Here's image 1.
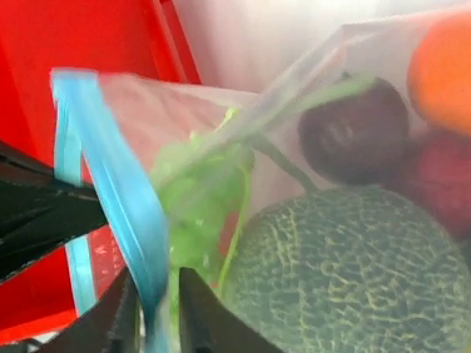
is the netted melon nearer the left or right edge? right
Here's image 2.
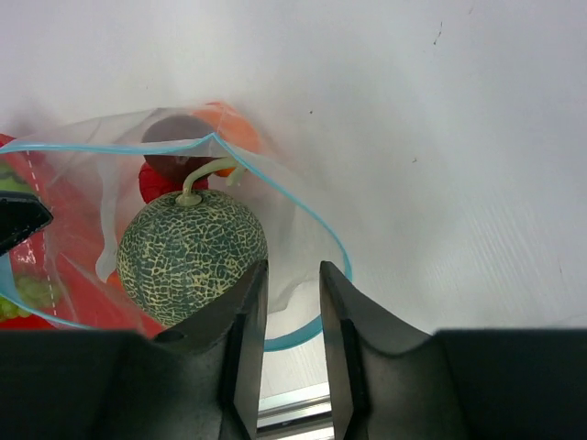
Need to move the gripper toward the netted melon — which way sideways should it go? left
